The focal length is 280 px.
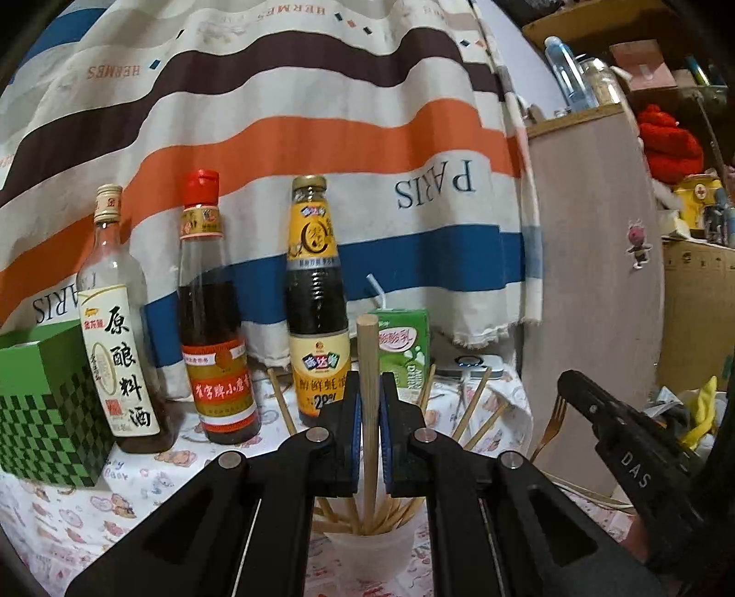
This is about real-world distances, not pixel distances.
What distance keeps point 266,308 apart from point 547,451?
0.424m

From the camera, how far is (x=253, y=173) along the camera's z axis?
0.236 m

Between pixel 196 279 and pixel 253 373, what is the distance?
151 mm

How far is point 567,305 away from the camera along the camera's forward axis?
0.288 meters

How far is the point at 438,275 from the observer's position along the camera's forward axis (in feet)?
0.987

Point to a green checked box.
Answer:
[45, 403]

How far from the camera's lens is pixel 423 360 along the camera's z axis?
0.925 feet

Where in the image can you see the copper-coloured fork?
(551, 422)

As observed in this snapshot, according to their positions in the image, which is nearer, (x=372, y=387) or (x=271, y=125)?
(x=372, y=387)

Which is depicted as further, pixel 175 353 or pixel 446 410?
pixel 446 410

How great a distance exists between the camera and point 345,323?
0.262m

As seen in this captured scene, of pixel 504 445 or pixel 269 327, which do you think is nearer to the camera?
pixel 269 327

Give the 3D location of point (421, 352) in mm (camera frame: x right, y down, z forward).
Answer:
(57, 47, 282)

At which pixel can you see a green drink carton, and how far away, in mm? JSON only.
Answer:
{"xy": [404, 349], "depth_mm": 289}

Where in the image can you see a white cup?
(367, 551)

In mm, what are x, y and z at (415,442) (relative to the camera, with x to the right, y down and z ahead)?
(15, 41, 77)

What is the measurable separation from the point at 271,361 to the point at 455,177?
26.1 centimetres

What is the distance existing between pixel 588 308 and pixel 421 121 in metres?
0.292

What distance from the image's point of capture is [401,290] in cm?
34.1

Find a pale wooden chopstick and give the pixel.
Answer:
(367, 349)

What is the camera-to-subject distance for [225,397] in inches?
8.71

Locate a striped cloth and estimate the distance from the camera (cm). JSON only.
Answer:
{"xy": [275, 138], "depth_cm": 23.0}

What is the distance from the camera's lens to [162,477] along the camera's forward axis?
0.167 m
